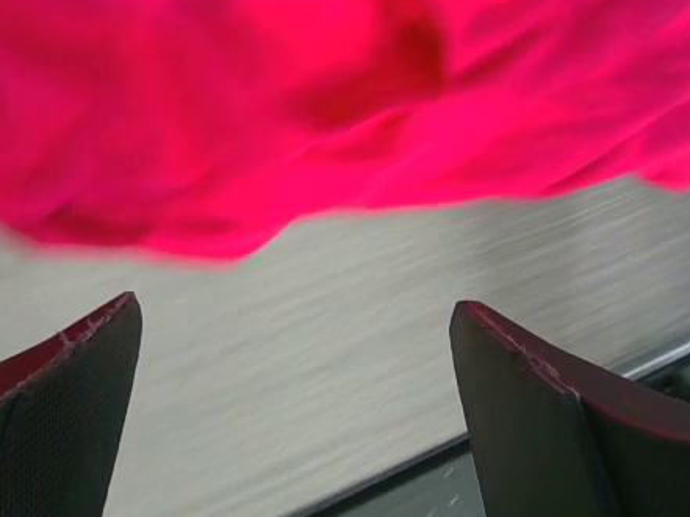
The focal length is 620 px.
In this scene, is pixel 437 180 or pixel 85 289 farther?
pixel 437 180

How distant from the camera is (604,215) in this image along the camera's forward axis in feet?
1.32

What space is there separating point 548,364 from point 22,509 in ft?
0.27

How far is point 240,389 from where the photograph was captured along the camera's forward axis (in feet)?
1.06

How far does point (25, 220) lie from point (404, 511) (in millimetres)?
307

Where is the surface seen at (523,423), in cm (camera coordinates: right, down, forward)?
(2.9, 2.7, 10.4)

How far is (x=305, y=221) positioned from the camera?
0.31 metres

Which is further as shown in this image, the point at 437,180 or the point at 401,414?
the point at 401,414

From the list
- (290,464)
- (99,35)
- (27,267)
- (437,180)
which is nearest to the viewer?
(99,35)

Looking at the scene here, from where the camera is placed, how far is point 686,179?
1.334 ft

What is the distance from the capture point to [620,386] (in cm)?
9.3

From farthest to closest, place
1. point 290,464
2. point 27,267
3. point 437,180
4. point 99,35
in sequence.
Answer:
point 290,464
point 437,180
point 27,267
point 99,35

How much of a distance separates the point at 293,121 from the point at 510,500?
18.5cm

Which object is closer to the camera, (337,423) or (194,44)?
(194,44)

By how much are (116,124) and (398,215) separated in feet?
0.51

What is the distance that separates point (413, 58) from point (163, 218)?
133mm

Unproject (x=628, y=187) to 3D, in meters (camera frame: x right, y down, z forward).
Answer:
(0.184, -0.047, 0.405)

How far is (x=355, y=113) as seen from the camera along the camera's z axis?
267 mm

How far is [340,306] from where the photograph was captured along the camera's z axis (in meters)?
0.33

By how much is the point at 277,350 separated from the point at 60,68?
0.17 meters

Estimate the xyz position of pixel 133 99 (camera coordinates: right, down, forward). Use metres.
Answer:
(-0.083, -0.062, 0.233)

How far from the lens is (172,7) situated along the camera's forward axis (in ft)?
0.76

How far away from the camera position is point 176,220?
25.5 centimetres
